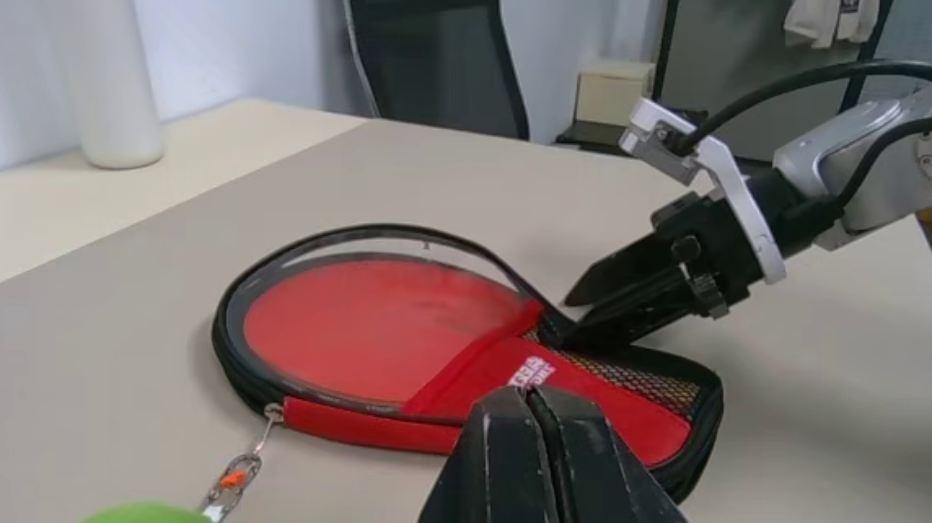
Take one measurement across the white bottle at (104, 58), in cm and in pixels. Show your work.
Physical span ≈ 7.0 cm
Edge pixels: (62, 68), (142, 51)
Span in pixels = √((142 − 62)² + (68 − 51)²) = 82 px
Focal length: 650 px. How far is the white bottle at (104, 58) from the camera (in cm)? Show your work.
Distance from the camera = focal length × physical span / span in pixels = 650 × 7.0 / 82 = 55.5 cm
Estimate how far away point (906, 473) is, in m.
0.298
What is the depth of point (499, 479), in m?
0.069
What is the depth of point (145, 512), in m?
0.233
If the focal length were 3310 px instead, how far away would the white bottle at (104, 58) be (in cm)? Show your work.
Distance from the camera = focal length × physical span / span in pixels = 3310 × 7.0 / 82 = 282.6 cm
